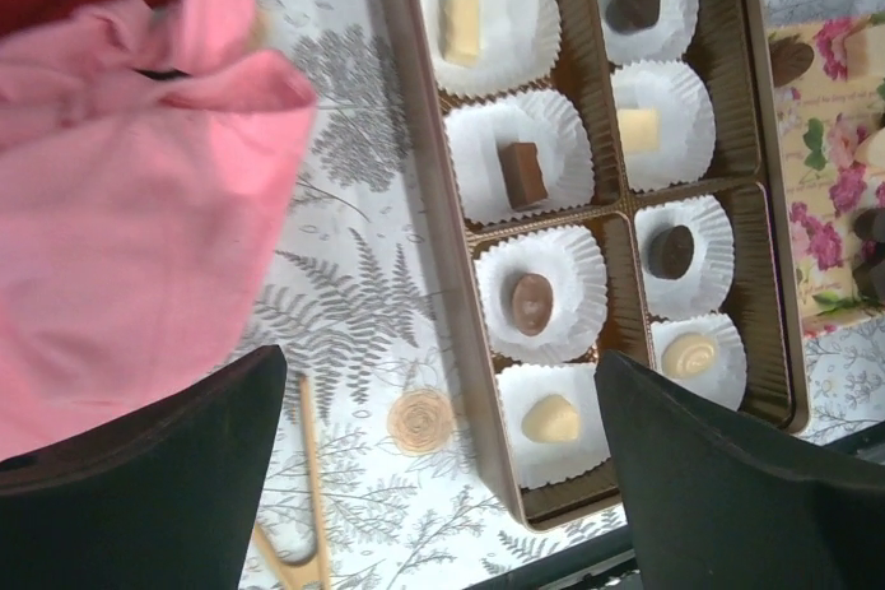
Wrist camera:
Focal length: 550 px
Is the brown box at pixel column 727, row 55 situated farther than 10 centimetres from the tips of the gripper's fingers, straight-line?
Yes.

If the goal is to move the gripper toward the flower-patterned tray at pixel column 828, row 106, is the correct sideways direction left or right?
right

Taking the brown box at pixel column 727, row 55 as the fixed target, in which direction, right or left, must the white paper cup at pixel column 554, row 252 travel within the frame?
right

